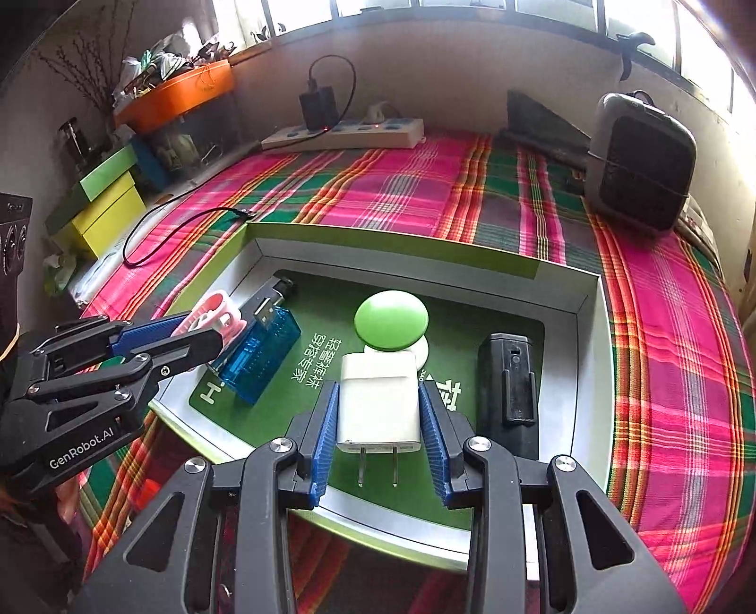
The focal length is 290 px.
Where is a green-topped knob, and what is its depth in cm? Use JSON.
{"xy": [391, 320], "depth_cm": 13.1}
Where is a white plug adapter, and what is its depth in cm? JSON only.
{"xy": [378, 401], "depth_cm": 11.1}
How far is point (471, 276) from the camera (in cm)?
16.2
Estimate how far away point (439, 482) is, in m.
0.074
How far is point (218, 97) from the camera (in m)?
0.389
